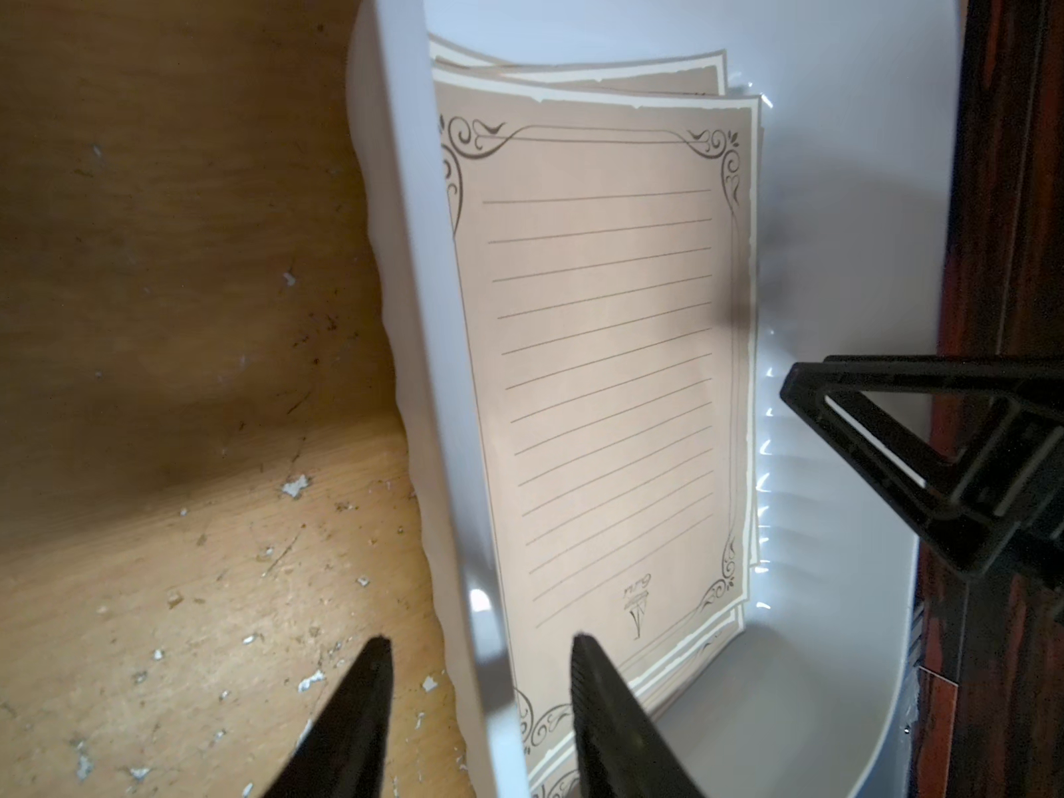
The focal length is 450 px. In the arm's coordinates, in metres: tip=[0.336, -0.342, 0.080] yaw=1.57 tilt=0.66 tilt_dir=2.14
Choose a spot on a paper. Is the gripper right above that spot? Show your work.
Paper: pixel (607, 360)
Spot straight below the gripper: (368, 546)
Error right in the image ≈ 0.099 m
Error up in the image ≈ 0.055 m
Image right, in the arm's axes = (cos(yaw), sin(yaw)) = (cos(1.57), sin(1.57)) = (0.001, 1.000)
Image up, in the arm's axes = (-sin(yaw), cos(yaw)) = (-1.000, 0.001)
Move = error right · image right + error up · image up = 0.099 · (0.001, 1.000) + 0.055 · (-1.000, 0.001) = (-0.055, 0.099) m
Goal = tip + move = (0.336, -0.342) + (-0.055, 0.099) = (0.281, -0.243) m
Length of the move = √((-0.055)² + 0.099²) = 0.113 m
Lined up (within 0.02 m)? 0.113 ≥ 0.02, so no
